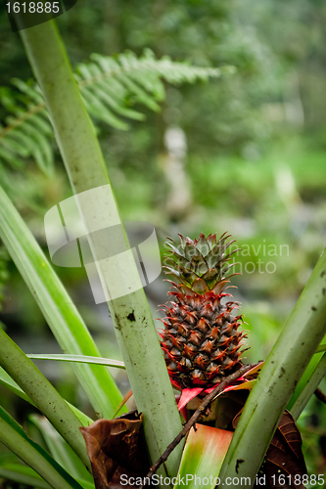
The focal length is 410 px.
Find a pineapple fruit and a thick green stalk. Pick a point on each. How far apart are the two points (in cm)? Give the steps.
Pineapple fruit: at (201, 315), depth ≈ 43.5 cm
Thick green stalk: at (107, 213), depth ≈ 29.4 cm
Difference across the image ≈ 12.6 cm
Depth difference = 43.5 - 29.4 = 14.1 cm
Total distance = sqrt(difference across the image^2 + depth difference^2) = sqrt(12.6^2 + 14.1^2) = 18.9 cm
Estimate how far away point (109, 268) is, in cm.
29.8
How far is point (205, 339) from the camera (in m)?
0.422
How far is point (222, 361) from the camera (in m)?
0.418
